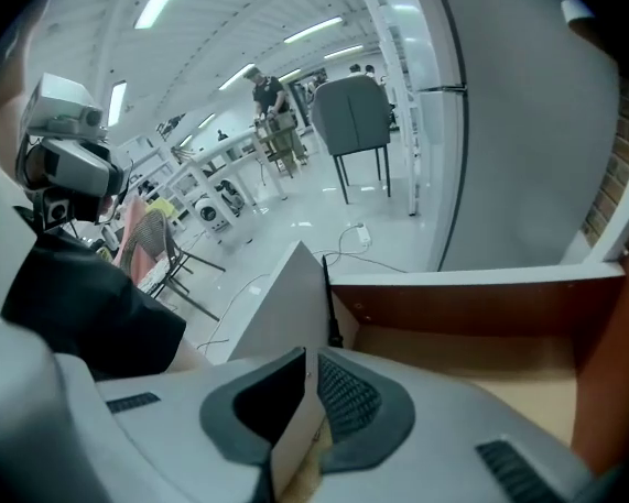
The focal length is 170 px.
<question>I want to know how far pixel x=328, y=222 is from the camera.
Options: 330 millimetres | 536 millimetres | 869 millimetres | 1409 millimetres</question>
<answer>1409 millimetres</answer>
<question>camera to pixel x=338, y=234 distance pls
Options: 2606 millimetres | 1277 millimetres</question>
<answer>1277 millimetres</answer>
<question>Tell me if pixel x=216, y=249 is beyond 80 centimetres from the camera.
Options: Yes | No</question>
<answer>Yes</answer>
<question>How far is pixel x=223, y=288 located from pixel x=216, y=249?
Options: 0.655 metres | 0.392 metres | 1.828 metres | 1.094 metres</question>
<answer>0.655 metres</answer>
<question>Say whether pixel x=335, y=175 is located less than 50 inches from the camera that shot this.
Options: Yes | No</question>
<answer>No</answer>
